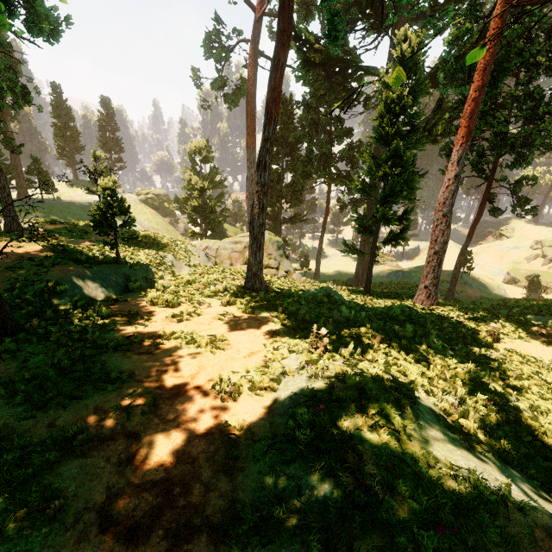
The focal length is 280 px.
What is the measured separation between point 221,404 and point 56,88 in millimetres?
67941

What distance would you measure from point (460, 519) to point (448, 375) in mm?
4649

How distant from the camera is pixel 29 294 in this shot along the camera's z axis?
8555 mm

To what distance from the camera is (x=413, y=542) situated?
270 cm

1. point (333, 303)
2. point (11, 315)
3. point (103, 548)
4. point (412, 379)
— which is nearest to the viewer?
point (103, 548)

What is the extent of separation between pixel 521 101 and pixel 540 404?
21.8 meters

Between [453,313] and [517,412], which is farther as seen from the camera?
[453,313]

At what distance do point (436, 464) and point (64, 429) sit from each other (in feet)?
18.3

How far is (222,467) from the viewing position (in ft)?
13.6

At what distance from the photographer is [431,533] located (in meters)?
2.54

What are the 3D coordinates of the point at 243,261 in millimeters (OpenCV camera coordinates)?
(-2758, -1213, 23531)

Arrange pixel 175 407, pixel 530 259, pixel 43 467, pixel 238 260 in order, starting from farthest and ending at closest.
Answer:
pixel 530 259 > pixel 238 260 > pixel 175 407 > pixel 43 467

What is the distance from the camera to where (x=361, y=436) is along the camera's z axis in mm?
3830

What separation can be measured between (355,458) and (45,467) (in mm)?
4330

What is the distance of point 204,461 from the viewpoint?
422cm

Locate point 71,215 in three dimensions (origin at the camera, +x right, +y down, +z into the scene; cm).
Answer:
(-2790, -828, 3759)

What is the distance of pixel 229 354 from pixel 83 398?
3168 mm

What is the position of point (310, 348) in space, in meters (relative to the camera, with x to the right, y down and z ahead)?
(0.89, 1.90, 7.18)

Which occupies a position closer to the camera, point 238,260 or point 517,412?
point 517,412

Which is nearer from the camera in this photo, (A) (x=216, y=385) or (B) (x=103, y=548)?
(B) (x=103, y=548)

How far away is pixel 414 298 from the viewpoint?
17.6 metres

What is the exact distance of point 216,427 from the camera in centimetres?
485

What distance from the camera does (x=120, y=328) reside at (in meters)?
8.34
